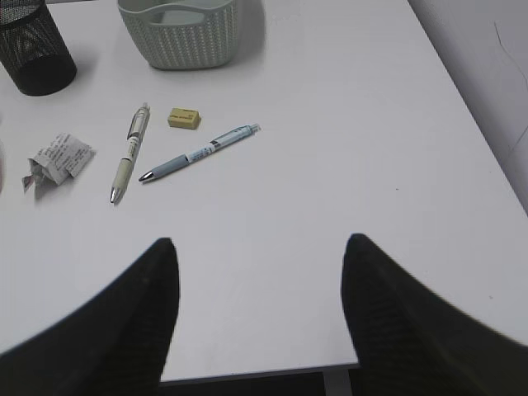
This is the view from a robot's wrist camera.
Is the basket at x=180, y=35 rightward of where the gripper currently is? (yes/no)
no

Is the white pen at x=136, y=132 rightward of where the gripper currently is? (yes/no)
no

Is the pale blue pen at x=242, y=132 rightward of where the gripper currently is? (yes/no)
no

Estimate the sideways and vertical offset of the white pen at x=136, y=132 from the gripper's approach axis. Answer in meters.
The sideways and vertical offset from the gripper's axis to the white pen at x=136, y=132 is 0.135 m left and 0.065 m down.

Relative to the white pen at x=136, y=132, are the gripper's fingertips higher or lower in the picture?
The gripper's fingertips are lower in the picture.

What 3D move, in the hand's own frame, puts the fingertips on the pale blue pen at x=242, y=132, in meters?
Shift 0.015 m left, 0.063 m down and 0.336 m forward.

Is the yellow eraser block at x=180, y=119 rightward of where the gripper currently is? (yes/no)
no

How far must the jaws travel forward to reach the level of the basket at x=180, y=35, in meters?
Around 0.414 m forward.

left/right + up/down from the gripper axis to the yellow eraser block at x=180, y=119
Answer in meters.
Go 0.087 m left and 0.053 m down.

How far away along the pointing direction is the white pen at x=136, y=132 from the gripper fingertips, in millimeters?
Roughly 344 mm ahead of the tips.

